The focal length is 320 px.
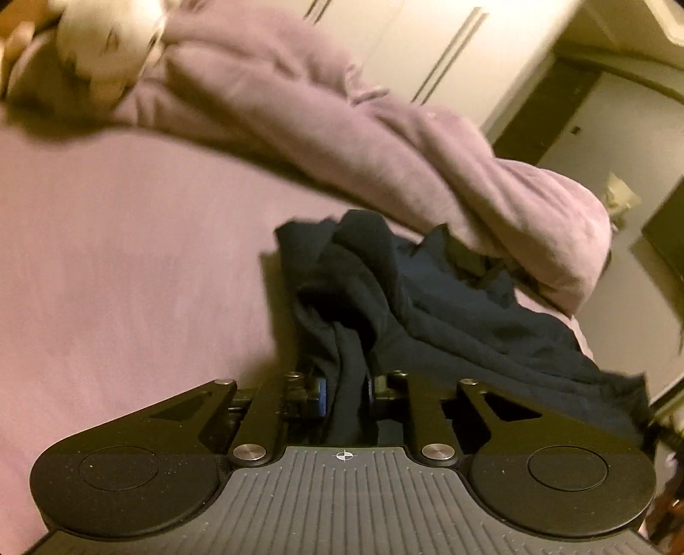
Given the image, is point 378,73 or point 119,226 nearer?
point 119,226

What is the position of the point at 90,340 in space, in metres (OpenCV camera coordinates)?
(-0.177, 0.040, 0.172)

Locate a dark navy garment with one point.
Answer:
[449,306]

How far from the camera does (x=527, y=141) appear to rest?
275.4 cm

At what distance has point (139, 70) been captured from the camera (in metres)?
0.311

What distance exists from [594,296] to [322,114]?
7.299 ft

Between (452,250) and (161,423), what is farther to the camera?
(452,250)

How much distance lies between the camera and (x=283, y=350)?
25.4 centimetres

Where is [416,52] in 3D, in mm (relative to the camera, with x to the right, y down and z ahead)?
(438, -1356, 1479)

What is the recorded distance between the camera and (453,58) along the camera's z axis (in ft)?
4.853

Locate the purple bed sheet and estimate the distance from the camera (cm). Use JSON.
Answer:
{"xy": [128, 277], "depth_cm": 22.2}

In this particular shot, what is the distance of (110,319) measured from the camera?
19.0 centimetres

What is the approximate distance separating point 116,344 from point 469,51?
6.954ft

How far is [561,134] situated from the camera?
2.306m

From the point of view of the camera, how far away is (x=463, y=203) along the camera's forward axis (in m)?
0.504

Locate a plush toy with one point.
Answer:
(107, 47)

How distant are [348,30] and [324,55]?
4.675ft

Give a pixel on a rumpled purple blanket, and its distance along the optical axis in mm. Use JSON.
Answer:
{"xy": [384, 141], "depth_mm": 443}

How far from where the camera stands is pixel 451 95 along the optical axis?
65.14 inches

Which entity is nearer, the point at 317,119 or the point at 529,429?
the point at 529,429

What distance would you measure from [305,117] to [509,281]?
401mm
